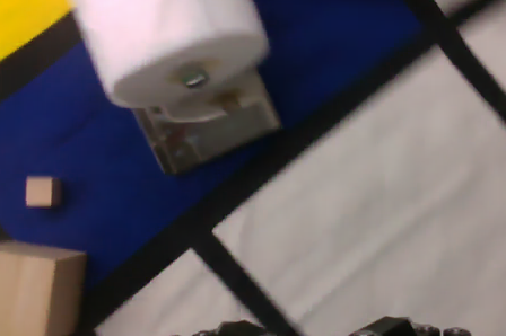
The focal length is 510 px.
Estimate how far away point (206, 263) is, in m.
0.41
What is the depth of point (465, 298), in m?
0.41
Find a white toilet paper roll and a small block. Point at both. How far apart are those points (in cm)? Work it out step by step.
White toilet paper roll: at (167, 31), depth: about 28.0 cm
Small block: at (42, 186), depth: about 39.8 cm
Difference in the image plane: about 15.9 cm
Depth difference = 39.8 - 28.0 = 11.8 cm
Distance = sqrt(difference in the image plane^2 + depth difference^2) = sqrt(15.9^2 + 11.8^2) = 19.8 cm
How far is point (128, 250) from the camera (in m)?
0.41
